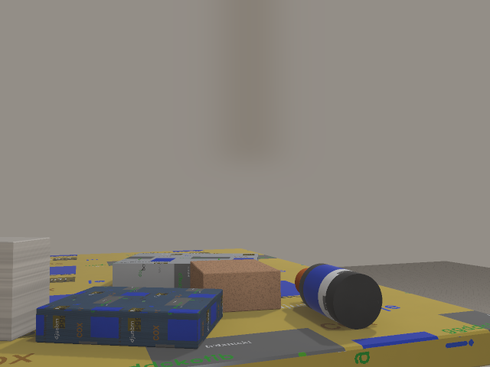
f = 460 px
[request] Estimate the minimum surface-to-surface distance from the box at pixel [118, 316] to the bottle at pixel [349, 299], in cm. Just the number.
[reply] 7.8
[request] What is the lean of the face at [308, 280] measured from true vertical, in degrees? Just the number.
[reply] 27
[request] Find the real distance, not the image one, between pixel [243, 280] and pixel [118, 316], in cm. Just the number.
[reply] 14.8
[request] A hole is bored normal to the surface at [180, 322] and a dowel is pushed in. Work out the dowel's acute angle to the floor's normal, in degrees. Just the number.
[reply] 90
